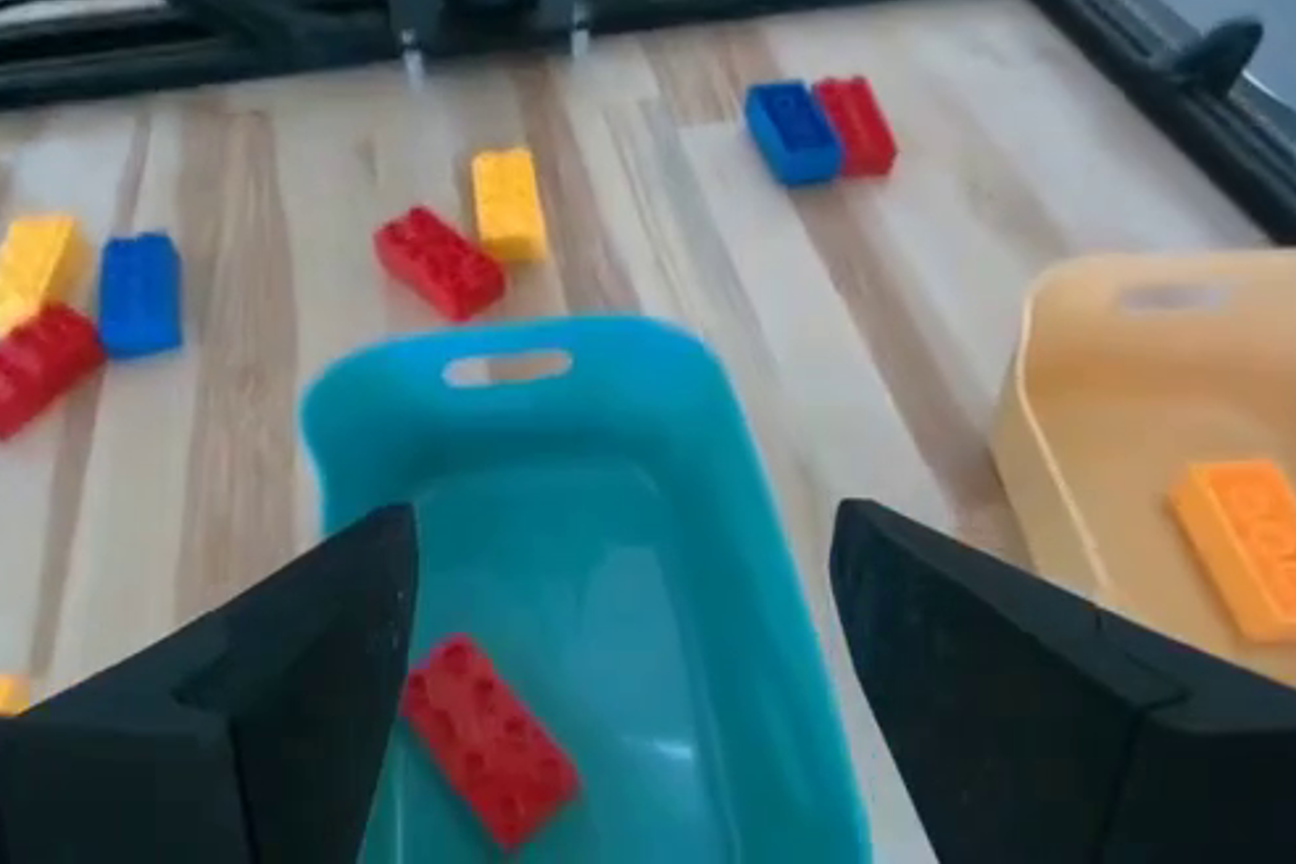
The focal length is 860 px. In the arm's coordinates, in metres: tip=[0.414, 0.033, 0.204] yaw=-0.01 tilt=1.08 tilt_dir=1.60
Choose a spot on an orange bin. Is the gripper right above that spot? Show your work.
Orange bin: pixel (1194, 354)
Going straight down, the gripper lands: below the image
Offset right in the image ≈ 0.241 m
Offset up in the image ≈ 0.180 m
Image right, in the arm's axes = (cos(yaw), sin(yaw)) = (cos(-0.01), sin(-0.01)) = (1.000, -0.010)
Image up, in the arm's axes = (-sin(yaw), cos(yaw)) = (0.010, 1.000)
Move = offset right * image right + offset up * image up = 0.241 * (1.000, -0.010) + 0.180 * (0.010, 1.000) = (0.243, 0.178) m
Target = tip + move = (0.414, 0.033) + (0.243, 0.178) = (0.657, 0.211) m
Distance to move = sqrt(0.243^2 + 0.178^2) = 0.301 m
Lined up (within 0.02 m)? 0.301 >= 0.02, so no
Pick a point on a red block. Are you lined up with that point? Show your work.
Red block: pixel (509, 770)
Going straight down, the gripper lands: below the image
Offset right in the image ≈ -0.033 m
Offset up in the image ≈ 0.029 m
Image right, in the arm's axes = (cos(yaw), sin(yaw)) = (cos(-0.01), sin(-0.01)) = (1.000, -0.010)
Image up, in the arm's axes = (-sin(yaw), cos(yaw)) = (0.010, 1.000)
Move = offset right * image right + offset up * image up = -0.033 * (1.000, -0.010) + 0.029 * (0.010, 1.000) = (-0.033, 0.029) m
Target = tip + move = (0.414, 0.033) + (-0.033, 0.029) = (0.381, 0.062) m
Distance to move = sqrt((-0.033)^2 + 0.029^2) = 0.044 m
Lined up (within 0.02 m)? 0.044 >= 0.02, so no
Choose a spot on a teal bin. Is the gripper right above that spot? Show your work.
Teal bin: pixel (578, 472)
Going straight down, the gripper lands: below the image
Offset right in the image ≈ -0.010 m
Offset up in the image ≈ 0.146 m
Image right, in the arm's axes = (cos(yaw), sin(yaw)) = (cos(-0.01), sin(-0.01)) = (1.000, -0.010)
Image up, in the arm's axes = (-sin(yaw), cos(yaw)) = (0.010, 1.000)
Move = offset right * image right + offset up * image up = -0.010 * (1.000, -0.010) + 0.146 * (0.010, 1.000) = (-0.009, 0.146) m
Target = tip + move = (0.414, 0.033) + (-0.009, 0.146) = (0.405, 0.179) m
Distance to move = sqrt((-0.009)^2 + 0.146^2) = 0.146 m
Lined up (within 0.02 m)? 0.146 >= 0.02, so no
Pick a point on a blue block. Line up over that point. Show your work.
Blue block: pixel (788, 125)
Going straight down, the gripper lands: below the image
Offset right in the image ≈ 0.109 m
Offset up in the image ≈ 0.356 m
Image right, in the arm's axes = (cos(yaw), sin(yaw)) = (cos(-0.01), sin(-0.01)) = (1.000, -0.010)
Image up, in the arm's axes = (-sin(yaw), cos(yaw)) = (0.010, 1.000)
Move = offset right * image right + offset up * image up = 0.109 * (1.000, -0.010) + 0.356 * (0.010, 1.000) = (0.113, 0.355) m
Target = tip + move = (0.414, 0.033) + (0.113, 0.355) = (0.527, 0.388) m
Distance to move = sqrt(0.113^2 + 0.355^2) = 0.373 m
Lined up before the move (within 0.02 m)? 0.373 >= 0.02, so no
